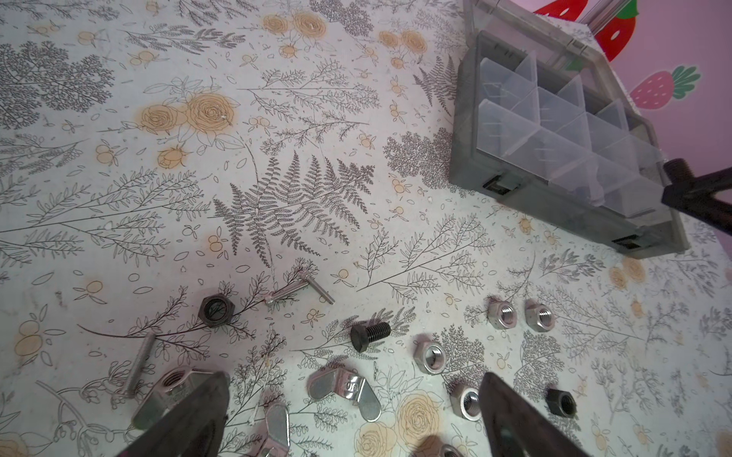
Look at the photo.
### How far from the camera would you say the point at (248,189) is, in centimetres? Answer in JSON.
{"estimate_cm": 22.6}

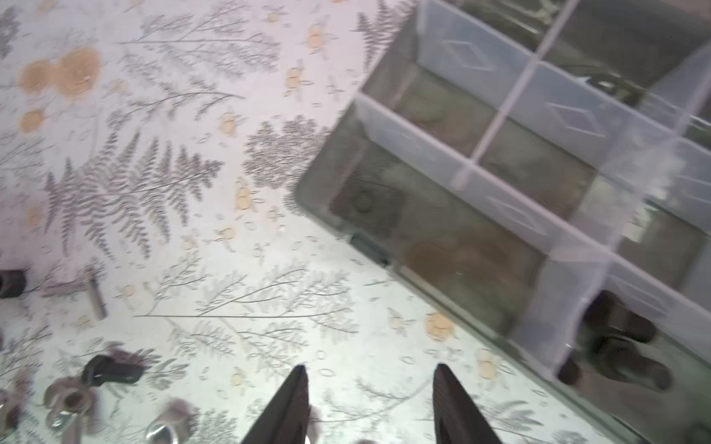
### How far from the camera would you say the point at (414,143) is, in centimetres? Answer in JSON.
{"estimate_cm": 16.3}

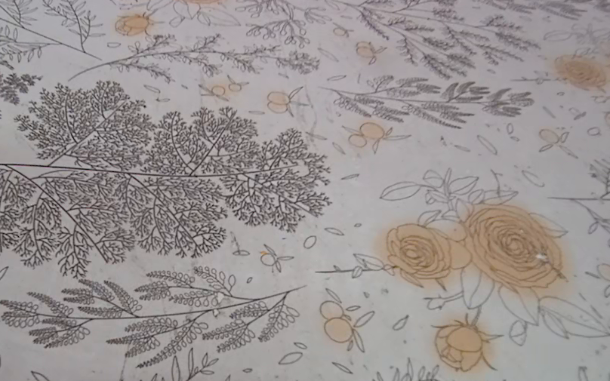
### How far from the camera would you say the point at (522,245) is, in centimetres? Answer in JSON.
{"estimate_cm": 23.1}

